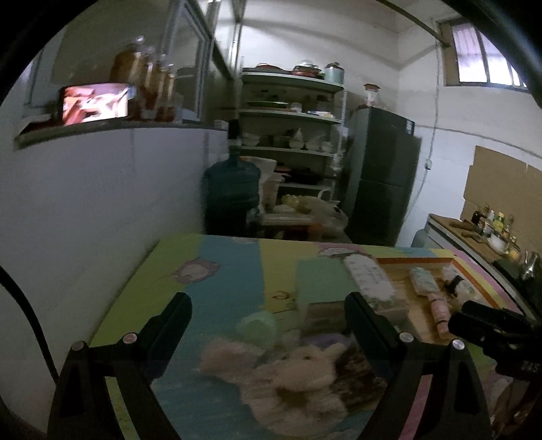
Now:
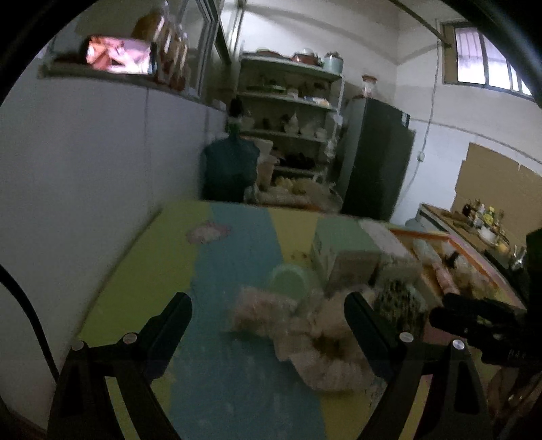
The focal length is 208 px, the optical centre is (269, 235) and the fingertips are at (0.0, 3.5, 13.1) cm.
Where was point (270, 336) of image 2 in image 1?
[236, 380]
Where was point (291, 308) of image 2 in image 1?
[259, 356]
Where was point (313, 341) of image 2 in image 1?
[277, 388]
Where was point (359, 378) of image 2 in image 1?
[315, 428]
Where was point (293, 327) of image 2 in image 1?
[259, 374]
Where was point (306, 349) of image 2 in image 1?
[267, 395]
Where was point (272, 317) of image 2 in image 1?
[240, 362]
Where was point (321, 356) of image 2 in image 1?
[281, 403]
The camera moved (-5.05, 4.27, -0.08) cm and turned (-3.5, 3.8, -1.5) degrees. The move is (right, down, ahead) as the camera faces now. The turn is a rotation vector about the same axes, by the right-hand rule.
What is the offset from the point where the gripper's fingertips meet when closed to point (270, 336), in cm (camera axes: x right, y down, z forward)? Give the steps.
In image 1: (236, 380)
Lens distortion: too large to triangulate
Depth: about 18.0 cm
Right of the camera: about 0.1 cm
Down from the camera: about 9.5 cm
From the fingertips = (right, down, depth) - fingertips = (0.1, 9.5, 18.0) - (0.0, 3.5, 13.1) = (0.1, 6.0, 4.9) cm
Would closing now pinch that exact spot? no
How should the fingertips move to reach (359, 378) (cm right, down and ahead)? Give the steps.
In image 1: (315, 428)
Lens distortion: too large to triangulate
Depth: about 13.8 cm
Right of the camera: about 7.9 cm
Down from the camera: about 12.5 cm
From the fingertips = (right, down, depth) - fingertips = (7.9, 12.5, 13.8) - (0.0, 3.5, 13.1) = (7.9, 9.0, 0.7) cm
Would closing now pinch that exact spot? no
